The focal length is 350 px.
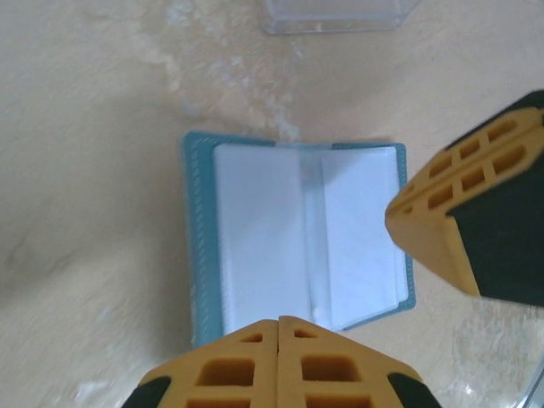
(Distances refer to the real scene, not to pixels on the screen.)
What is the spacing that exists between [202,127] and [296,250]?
72 mm

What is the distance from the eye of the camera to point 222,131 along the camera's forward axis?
160 millimetres

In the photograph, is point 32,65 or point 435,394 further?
point 435,394

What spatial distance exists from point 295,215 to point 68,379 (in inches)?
4.42

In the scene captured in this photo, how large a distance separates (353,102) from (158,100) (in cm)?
11.3

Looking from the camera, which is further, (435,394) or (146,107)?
(435,394)

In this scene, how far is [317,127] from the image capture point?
19.0 cm

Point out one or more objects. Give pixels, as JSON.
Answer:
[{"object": "clear plastic case", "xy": [336, 12]}]

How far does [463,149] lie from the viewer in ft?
0.434

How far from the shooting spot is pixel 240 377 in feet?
0.242

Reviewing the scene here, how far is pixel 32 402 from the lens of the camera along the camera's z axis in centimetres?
12.0

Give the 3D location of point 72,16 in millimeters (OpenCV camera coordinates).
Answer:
(-74, -69, 128)

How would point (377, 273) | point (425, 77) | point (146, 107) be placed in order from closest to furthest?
point (146, 107) → point (377, 273) → point (425, 77)

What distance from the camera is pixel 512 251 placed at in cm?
10.5

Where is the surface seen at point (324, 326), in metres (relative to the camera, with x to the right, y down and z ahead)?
(0.028, 0.064, 0.182)

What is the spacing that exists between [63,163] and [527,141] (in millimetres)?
155

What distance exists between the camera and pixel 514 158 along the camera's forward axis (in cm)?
10.9

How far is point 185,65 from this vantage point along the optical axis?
15.1 centimetres
